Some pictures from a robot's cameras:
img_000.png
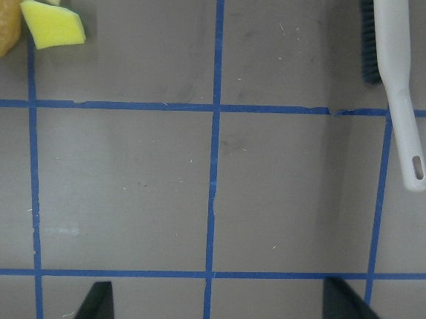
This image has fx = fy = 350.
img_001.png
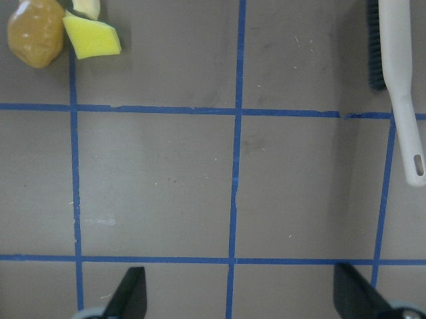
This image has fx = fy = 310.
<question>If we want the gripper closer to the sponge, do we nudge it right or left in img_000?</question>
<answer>left</answer>
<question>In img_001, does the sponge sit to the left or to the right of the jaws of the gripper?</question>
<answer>left</answer>
